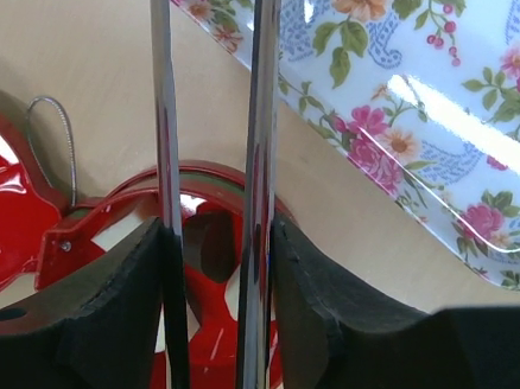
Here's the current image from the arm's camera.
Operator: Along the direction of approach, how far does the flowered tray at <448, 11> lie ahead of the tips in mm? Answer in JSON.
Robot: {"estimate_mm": 80}
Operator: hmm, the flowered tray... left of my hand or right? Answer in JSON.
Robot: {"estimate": "right"}
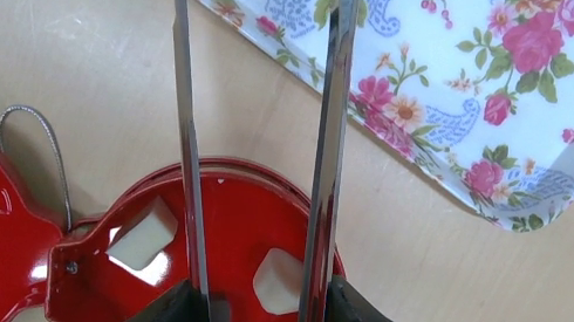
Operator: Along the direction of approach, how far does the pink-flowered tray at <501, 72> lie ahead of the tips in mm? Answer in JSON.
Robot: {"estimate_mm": 98}
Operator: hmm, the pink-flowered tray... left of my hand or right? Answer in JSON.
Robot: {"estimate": "right"}
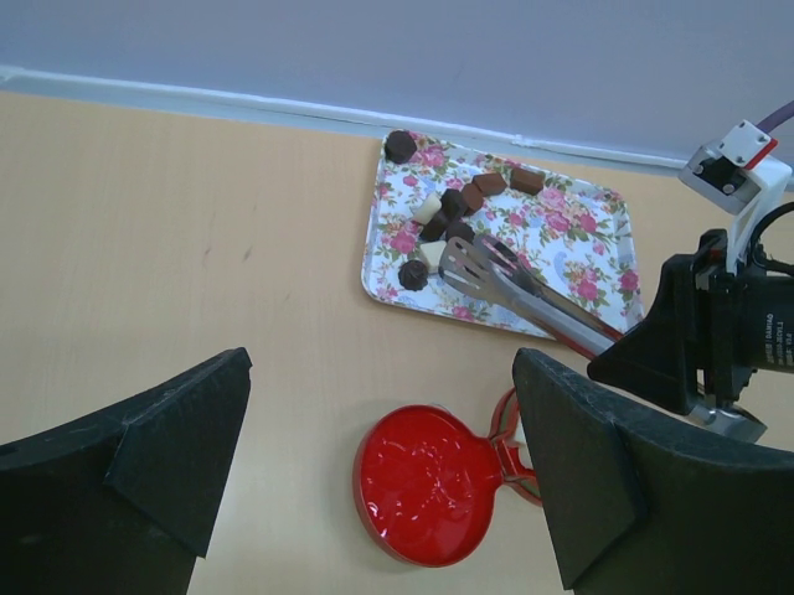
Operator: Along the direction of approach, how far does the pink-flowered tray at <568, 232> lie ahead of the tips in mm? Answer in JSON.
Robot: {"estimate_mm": 316}
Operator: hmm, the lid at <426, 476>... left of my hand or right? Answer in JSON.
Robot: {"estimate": "right"}
